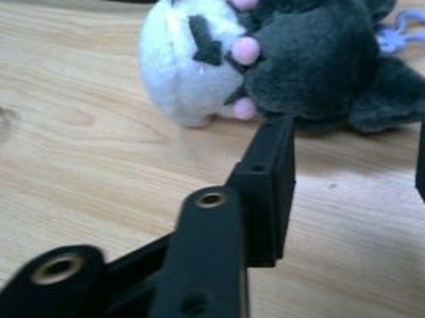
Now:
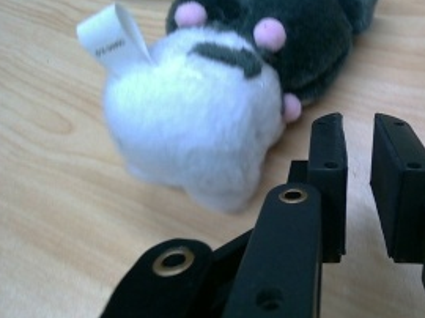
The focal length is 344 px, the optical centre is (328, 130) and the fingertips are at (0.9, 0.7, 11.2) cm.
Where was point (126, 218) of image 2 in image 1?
[148, 179]
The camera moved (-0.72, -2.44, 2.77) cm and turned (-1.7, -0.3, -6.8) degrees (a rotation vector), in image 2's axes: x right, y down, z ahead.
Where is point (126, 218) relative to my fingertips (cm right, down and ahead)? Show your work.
Match in image 1: (148, 179)
Lens distortion: small
With the camera's turn undone = (148, 179) rotated by (1.7, 0.3, 6.8) degrees = (147, 147)
Shift in y = 147 - 218 = -71 px
Pixels from centre = 147 - 130 = 17 px
Depth = (focal length * move down - pixels from centre * move ahead) / shift = (344 * (-2.44) - 17 * 2.77) / (-71) = (-839.36 - 47.09) / (-71) = -886.45 / (-71) = 12.5 cm
Right of the camera = (x - centre x) * depth / focal length = (126 - 328) * 12.5 / 344 = -7.3 cm
Down from the camera = (y - centre y) * depth / focal length = (218 - 130) * 12.5 / 344 = 3.2 cm
From the fingertips = (right, down, depth) - fingertips = (-7.3, 3.2, 12.5) - (0.9, 0.7, 11.2) = (-8.2, 2.5, 1.3) cm
Would closing now pinch that exact spot? no
